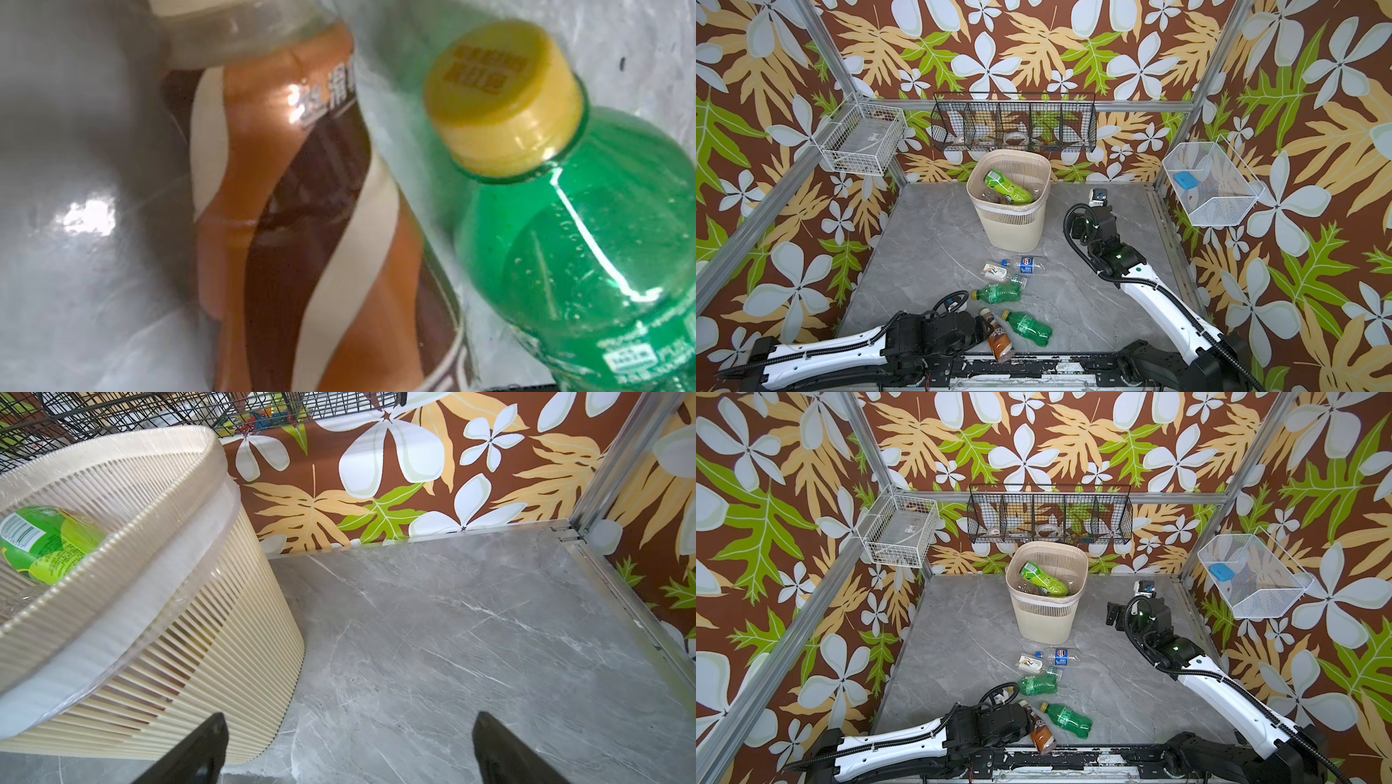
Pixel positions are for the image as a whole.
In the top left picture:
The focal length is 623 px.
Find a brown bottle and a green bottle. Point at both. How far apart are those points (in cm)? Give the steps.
Brown bottle: at (335, 309), depth ≈ 9.9 cm
Green bottle: at (594, 261), depth ≈ 14.8 cm
Difference across the image ≈ 6.8 cm
Depth difference = 14.8 − 9.9 = 4.9 cm
Distance = √(difference across the image² + depth difference²) = √(6.8² + 4.9²) = 8.4 cm
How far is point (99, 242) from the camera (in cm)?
13.3
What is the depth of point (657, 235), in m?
0.148
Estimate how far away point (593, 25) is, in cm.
20.3
